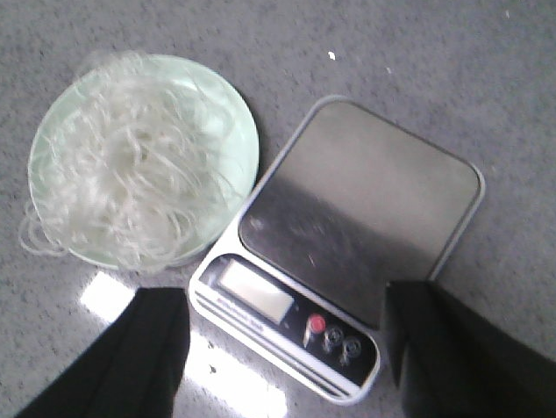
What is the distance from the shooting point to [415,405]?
0.09 m

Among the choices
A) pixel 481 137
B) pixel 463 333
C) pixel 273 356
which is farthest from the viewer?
pixel 481 137

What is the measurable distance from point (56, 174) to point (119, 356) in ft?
0.95

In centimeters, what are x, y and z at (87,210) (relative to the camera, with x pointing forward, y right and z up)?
(28.9, -12.7, -0.1)

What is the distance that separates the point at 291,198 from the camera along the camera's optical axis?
1.042 ft

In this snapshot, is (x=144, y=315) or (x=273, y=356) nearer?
(x=144, y=315)

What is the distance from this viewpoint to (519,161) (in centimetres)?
35.6

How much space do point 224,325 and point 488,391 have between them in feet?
0.85

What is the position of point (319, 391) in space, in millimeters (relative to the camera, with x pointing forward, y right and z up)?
(304, 29, -126)

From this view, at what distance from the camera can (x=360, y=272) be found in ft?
1.00

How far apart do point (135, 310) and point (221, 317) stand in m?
0.23

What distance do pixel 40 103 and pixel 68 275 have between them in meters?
0.16

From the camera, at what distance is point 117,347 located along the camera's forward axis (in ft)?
0.28

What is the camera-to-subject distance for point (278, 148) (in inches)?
14.26

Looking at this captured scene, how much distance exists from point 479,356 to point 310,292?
0.24 metres

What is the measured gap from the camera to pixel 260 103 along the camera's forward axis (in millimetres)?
373

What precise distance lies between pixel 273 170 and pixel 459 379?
0.25 meters

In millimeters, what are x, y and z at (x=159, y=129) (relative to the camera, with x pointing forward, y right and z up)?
(314, -87, 58)

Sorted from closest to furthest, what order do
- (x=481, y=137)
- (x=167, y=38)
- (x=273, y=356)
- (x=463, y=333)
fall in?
(x=463, y=333) < (x=273, y=356) < (x=481, y=137) < (x=167, y=38)

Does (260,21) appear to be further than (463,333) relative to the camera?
Yes

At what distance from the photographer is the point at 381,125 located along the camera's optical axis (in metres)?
0.33

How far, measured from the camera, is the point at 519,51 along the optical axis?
37.9 cm

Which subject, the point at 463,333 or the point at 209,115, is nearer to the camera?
the point at 463,333
